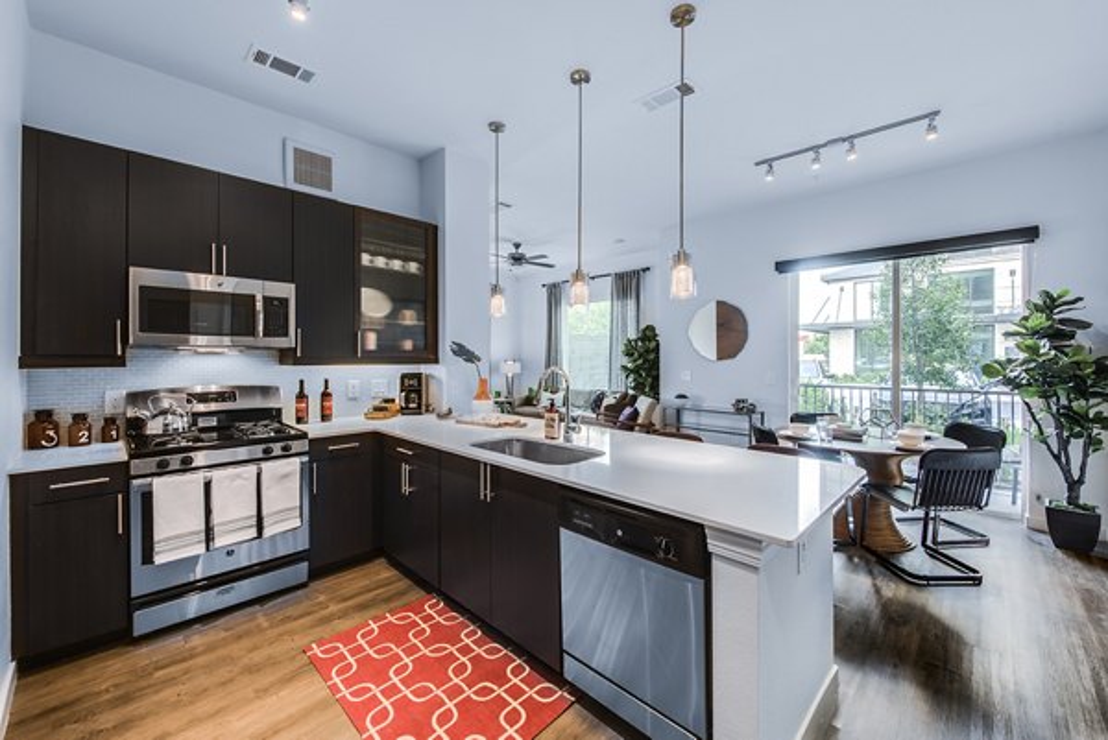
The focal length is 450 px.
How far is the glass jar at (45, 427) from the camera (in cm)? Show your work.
Endpoints: (43, 408), (43, 449)
True size ~ 20.8 cm
Size in pixels = 449 - 408 = 41 px
Distance = focal length * true size / size in pixels = 450 * 20.8 / 41 = 228.3 cm
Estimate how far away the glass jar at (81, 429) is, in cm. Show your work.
Endpoints: (79, 412), (79, 446)
True size ~ 17.8 cm
Size in pixels = 446 - 412 = 34 px
Distance = focal length * true size / size in pixels = 450 * 17.8 / 34 = 235.6 cm
